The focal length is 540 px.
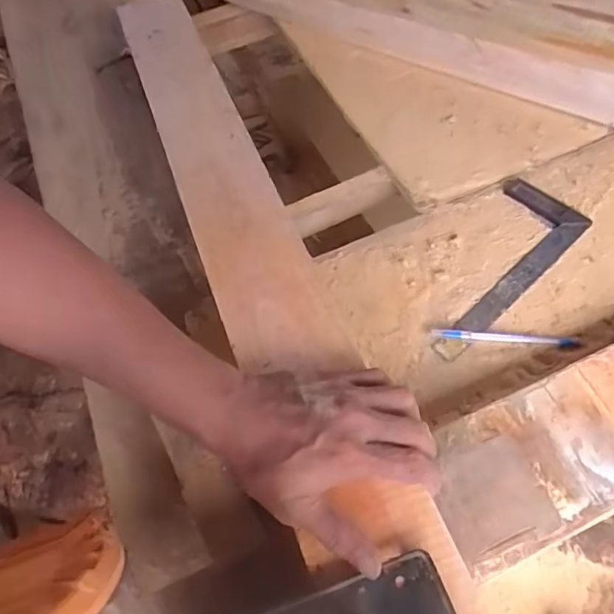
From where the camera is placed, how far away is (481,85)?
2.423ft

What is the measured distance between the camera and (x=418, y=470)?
32.6cm

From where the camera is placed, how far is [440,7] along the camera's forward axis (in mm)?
734

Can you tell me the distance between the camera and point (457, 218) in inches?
25.39

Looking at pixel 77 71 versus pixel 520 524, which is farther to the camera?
pixel 77 71

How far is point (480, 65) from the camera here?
0.730 meters

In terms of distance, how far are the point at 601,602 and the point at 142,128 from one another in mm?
1235

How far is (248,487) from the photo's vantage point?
0.338 m

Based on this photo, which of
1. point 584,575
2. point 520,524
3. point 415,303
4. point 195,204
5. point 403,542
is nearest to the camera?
point 403,542

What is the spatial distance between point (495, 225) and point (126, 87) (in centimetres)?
50.4

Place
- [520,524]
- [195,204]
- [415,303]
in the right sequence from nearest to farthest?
[520,524] < [195,204] < [415,303]

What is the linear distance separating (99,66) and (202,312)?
0.429 m

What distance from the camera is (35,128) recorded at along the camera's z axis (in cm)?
67.1

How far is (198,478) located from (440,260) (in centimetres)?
35.6

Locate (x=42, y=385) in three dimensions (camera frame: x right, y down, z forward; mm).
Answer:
(-723, 215, 1471)

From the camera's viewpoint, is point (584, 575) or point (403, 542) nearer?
point (403, 542)

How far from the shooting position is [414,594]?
0.313 m

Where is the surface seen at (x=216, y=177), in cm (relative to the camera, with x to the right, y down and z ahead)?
(-9.0, -12.9, 53.4)

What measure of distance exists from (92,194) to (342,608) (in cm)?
50.5

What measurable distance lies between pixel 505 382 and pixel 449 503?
0.191m

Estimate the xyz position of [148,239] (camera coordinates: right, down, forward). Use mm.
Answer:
(-172, -73, 584)

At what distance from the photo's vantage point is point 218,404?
0.335 m

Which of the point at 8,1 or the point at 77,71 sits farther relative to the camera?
the point at 8,1
